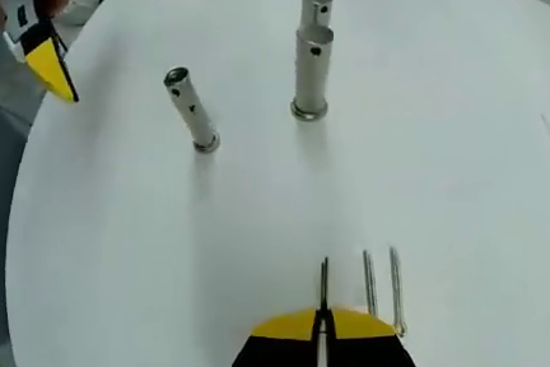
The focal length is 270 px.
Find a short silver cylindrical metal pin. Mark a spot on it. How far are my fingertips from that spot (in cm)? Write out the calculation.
Where the fingertips would meet: at (318, 310), depth ≈ 12.5 cm
Short silver cylindrical metal pin: at (313, 40), depth ≈ 12.3 cm
Forward = object depth - fingertip depth = 12.3 - 12.5 = -0.2 cm
Right of the fingertips ≈ -0.2 cm
Down from the fingertips ≈ -13.7 cm
Distance = √(forward² + right² + down²) = √((-0.2)² + (-0.2)² + (-13.7)²) = 13.7 cm
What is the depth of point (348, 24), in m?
0.229
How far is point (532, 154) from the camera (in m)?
0.189
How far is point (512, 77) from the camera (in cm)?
23.0
